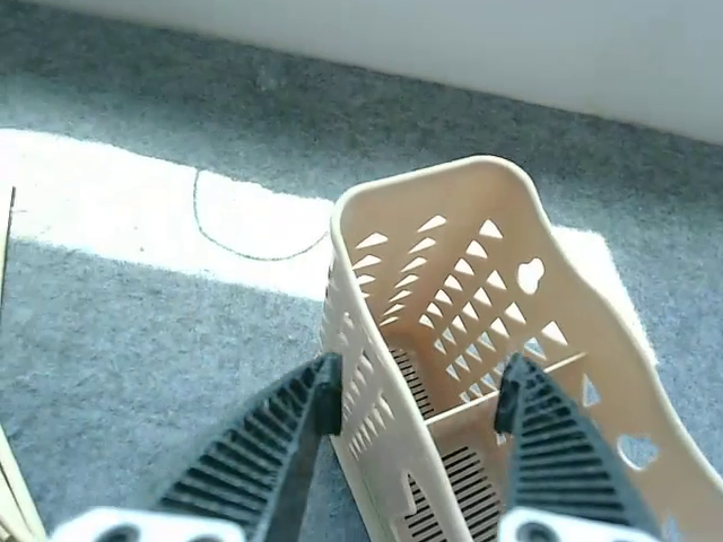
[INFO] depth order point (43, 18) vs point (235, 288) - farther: point (43, 18)
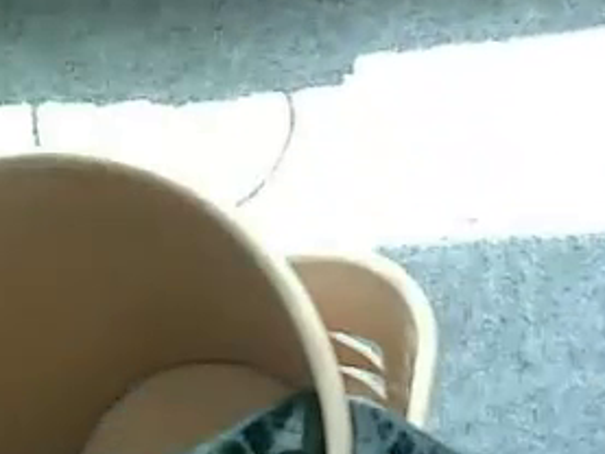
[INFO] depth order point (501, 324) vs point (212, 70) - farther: point (212, 70)
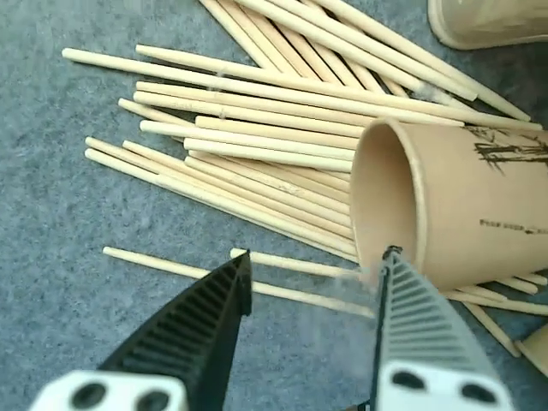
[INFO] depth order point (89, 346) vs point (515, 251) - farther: point (89, 346)
